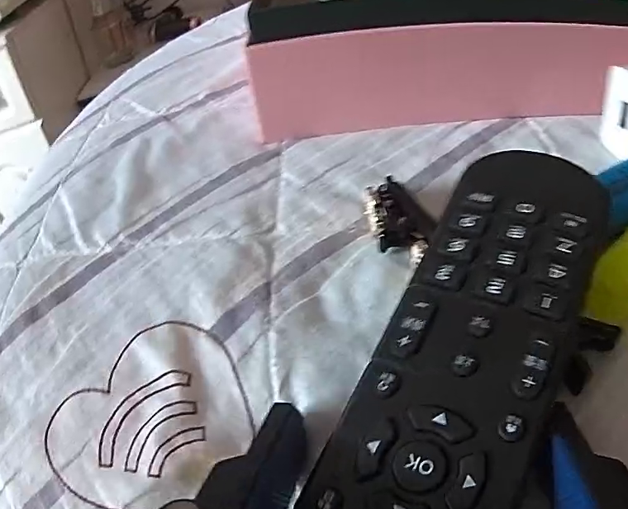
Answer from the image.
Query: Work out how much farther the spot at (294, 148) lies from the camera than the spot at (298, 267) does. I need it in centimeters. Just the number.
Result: 4.8
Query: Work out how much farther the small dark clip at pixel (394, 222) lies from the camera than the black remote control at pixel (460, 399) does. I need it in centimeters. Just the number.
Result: 5.7
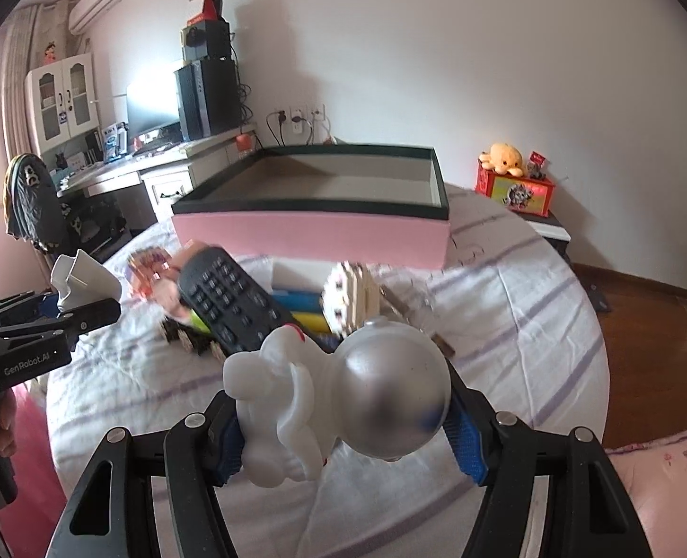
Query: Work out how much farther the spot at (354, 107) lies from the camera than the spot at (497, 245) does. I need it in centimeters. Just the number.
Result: 89.6
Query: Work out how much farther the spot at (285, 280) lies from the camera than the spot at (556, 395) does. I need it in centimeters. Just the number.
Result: 6.9
